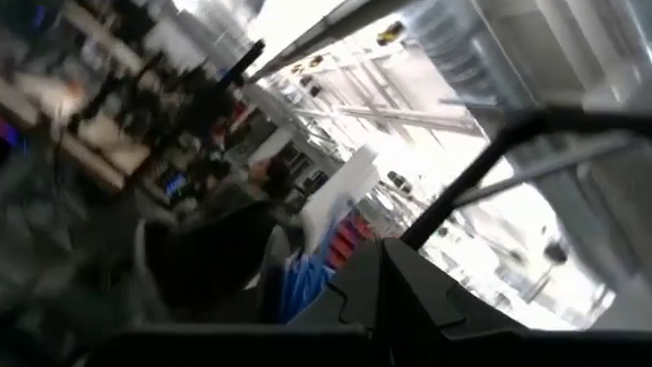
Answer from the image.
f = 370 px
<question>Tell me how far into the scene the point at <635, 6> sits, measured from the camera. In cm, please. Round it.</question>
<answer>117</answer>
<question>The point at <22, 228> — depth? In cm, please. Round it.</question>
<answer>226</answer>
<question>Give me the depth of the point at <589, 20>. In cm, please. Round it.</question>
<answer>177</answer>
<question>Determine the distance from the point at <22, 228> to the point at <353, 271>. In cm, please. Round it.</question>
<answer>286</answer>
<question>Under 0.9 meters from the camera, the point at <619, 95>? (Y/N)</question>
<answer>N</answer>
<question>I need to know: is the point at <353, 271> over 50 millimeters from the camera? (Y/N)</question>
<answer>Y</answer>
